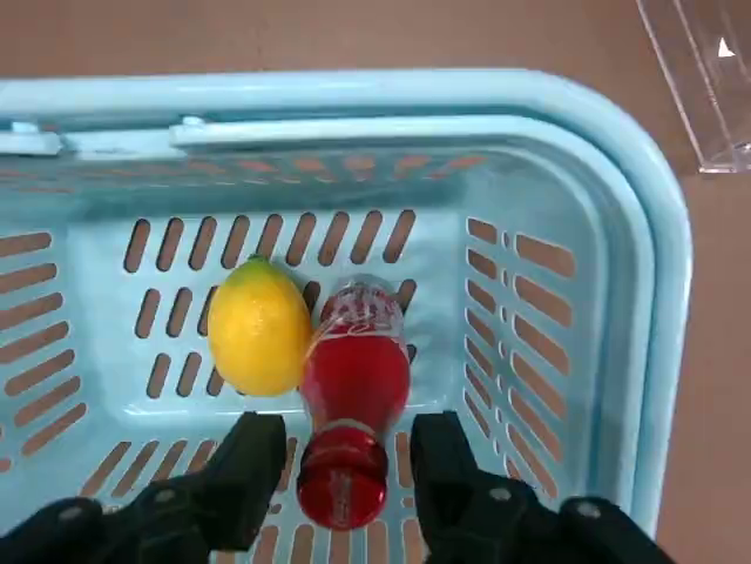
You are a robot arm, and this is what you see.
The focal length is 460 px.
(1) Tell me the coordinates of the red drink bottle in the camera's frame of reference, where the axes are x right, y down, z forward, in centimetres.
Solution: (-0.9, 3.8, 18.2)
